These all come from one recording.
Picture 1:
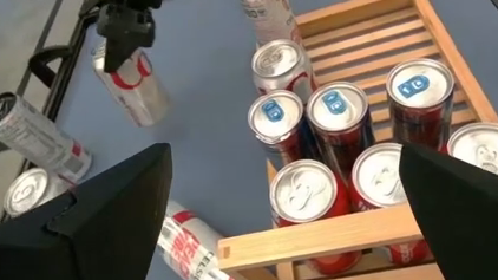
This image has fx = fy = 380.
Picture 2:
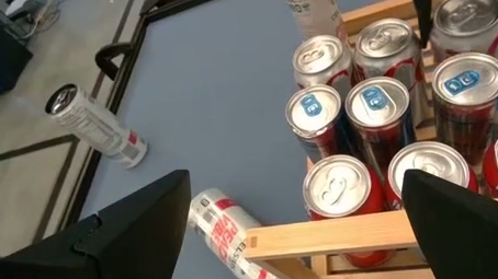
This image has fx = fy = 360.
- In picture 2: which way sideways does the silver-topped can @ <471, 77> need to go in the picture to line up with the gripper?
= left
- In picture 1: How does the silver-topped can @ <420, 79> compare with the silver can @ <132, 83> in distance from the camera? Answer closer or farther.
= closer
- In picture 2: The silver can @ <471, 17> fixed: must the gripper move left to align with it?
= No.
